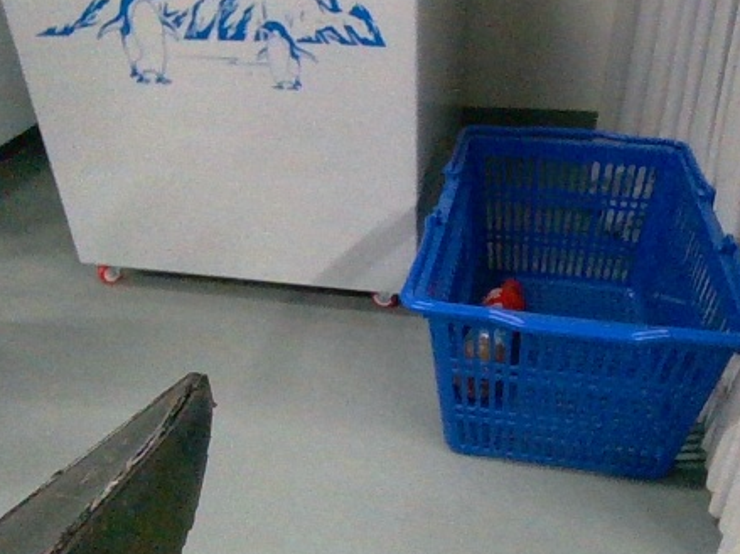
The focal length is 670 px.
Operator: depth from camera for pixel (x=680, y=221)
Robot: Roughly 82.5 centimetres.
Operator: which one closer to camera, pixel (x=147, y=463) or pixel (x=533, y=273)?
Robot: Pixel (x=147, y=463) sits closer.
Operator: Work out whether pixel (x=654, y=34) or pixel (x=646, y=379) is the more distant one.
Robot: Pixel (x=654, y=34), I'd say.
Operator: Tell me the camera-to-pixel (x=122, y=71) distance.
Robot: About 88.6 centimetres.
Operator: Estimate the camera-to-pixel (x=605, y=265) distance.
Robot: It's about 100.6 centimetres away.
